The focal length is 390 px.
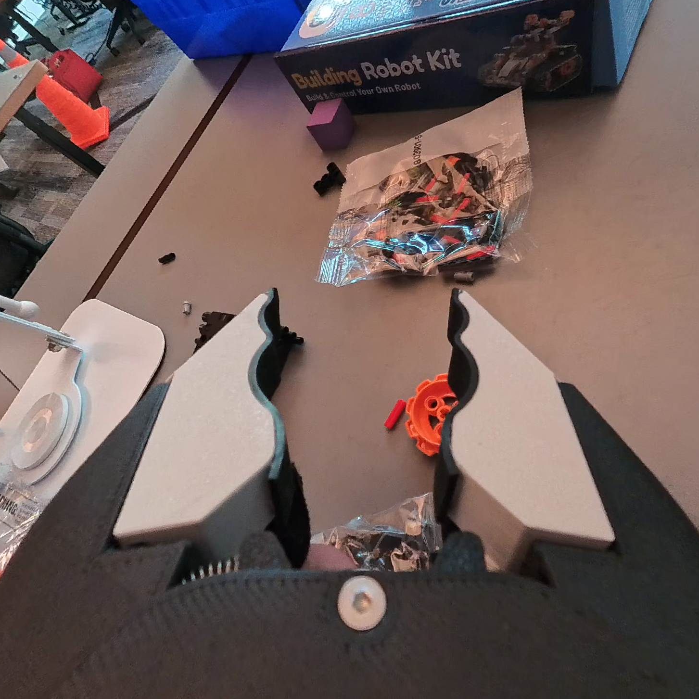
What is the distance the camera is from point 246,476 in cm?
7.1

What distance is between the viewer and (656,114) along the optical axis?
0.194 metres

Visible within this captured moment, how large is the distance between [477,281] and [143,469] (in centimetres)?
18.2

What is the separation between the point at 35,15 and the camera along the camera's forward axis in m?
4.745

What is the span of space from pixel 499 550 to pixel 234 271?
286mm

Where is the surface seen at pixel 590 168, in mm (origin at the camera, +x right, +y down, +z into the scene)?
(131, -99, 201)

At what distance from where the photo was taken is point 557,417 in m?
0.080

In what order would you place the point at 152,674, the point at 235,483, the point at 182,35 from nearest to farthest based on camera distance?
the point at 152,674 → the point at 235,483 → the point at 182,35

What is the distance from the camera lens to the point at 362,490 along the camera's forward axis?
0.644 feet

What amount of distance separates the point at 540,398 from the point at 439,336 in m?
0.124

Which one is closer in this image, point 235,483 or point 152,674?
point 152,674

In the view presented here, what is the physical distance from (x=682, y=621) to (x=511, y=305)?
0.160m

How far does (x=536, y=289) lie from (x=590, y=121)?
110mm

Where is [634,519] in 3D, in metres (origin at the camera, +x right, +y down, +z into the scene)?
(0.046, 0.027, 0.062)

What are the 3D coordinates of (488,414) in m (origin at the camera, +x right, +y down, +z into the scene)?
(0.029, 0.013, 0.082)

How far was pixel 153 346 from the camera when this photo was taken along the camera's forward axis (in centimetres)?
31.5

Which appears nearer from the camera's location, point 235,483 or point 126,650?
point 126,650

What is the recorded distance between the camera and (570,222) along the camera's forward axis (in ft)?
0.640

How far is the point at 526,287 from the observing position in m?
0.194

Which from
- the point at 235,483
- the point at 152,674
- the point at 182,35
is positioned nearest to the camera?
the point at 152,674

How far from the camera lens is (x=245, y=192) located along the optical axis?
34.4 centimetres
